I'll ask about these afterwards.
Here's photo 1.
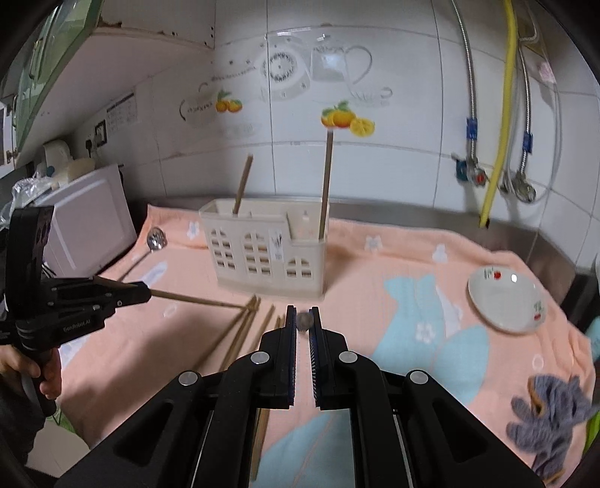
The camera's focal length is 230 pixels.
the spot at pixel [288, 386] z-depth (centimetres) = 7
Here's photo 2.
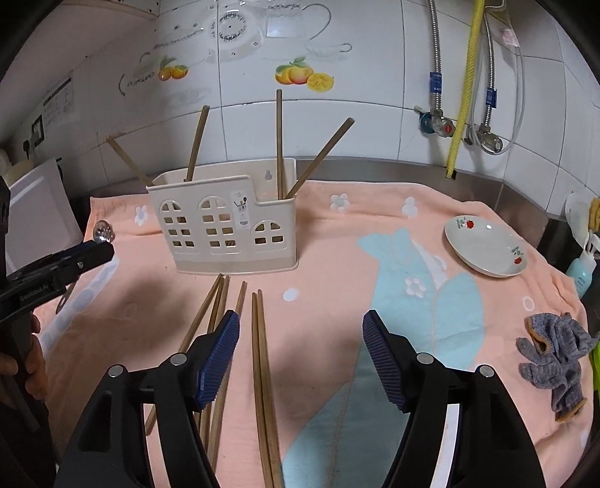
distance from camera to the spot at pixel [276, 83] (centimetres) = 31
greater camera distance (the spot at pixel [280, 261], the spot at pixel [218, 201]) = spot at pixel [280, 261]
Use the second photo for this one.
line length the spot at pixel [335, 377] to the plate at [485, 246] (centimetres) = 38
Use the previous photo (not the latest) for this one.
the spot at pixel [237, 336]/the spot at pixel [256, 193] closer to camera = spot at pixel [237, 336]
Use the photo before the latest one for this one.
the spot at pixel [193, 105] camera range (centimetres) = 40
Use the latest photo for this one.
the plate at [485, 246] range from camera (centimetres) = 34
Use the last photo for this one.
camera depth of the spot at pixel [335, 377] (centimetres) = 20
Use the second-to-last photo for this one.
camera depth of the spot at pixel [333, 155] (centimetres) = 41
